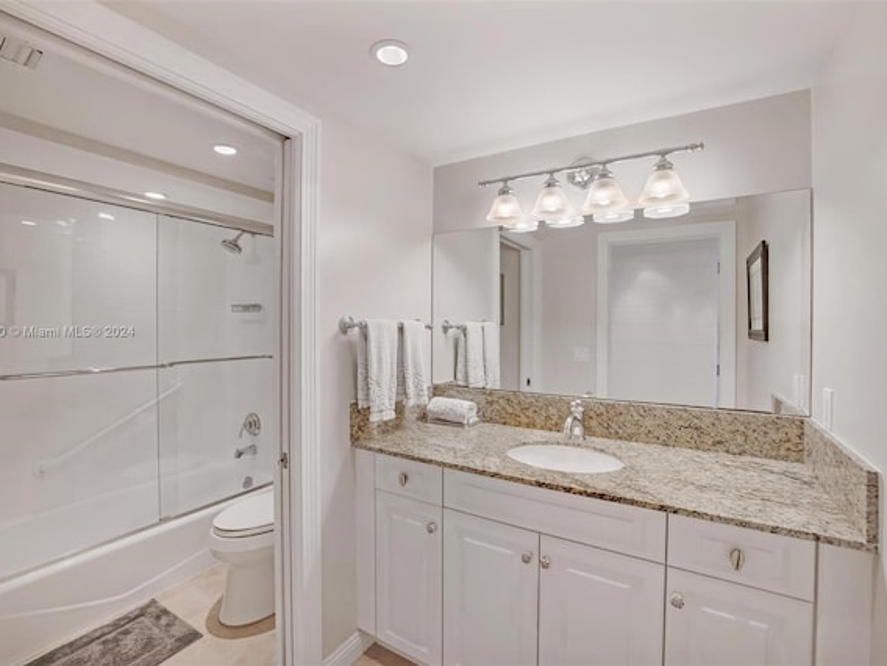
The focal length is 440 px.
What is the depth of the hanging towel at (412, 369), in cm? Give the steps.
Endpoints: (415, 321), (414, 407)
Physical span ≈ 38.6 cm
Apparent span = √((415 − 414)² + (407 − 321)²) = 86 px
Distance from the camera = focal length × physical span / apparent span = 440 × 38.6 / 86 = 197.5 cm
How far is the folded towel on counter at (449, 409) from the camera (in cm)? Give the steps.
Endpoints: (426, 406), (478, 414)
Physical span ≈ 25.0 cm
Apparent span = √((478 − 426)² + (414 − 406)²) = 53 px
Distance from the camera = focal length × physical span / apparent span = 440 × 25.0 / 53 = 207.5 cm
